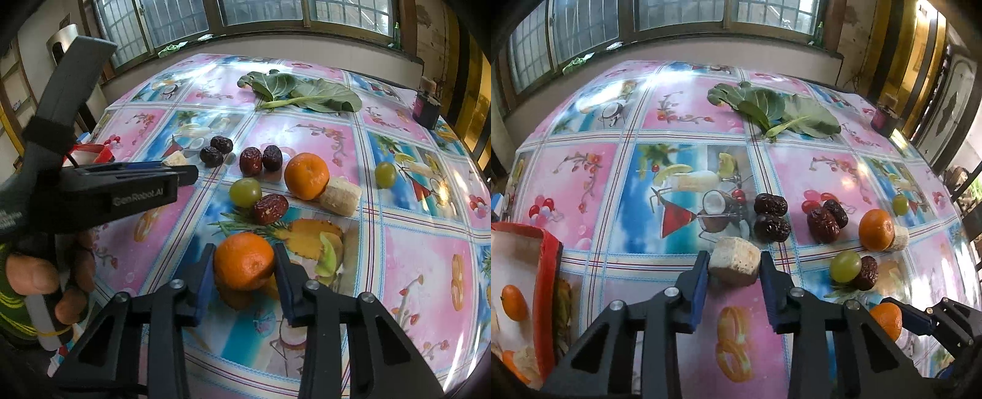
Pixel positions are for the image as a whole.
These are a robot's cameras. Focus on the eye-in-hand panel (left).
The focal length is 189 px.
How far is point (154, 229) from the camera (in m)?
0.156
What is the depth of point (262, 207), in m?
0.133
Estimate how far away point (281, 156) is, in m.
0.167
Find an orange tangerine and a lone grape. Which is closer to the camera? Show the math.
Orange tangerine: at (243, 261), depth ≈ 9.8 cm
Lone grape: at (384, 174), depth ≈ 13.3 cm
Compare the depths: 9.8 < 13.3
Closer to the camera: orange tangerine
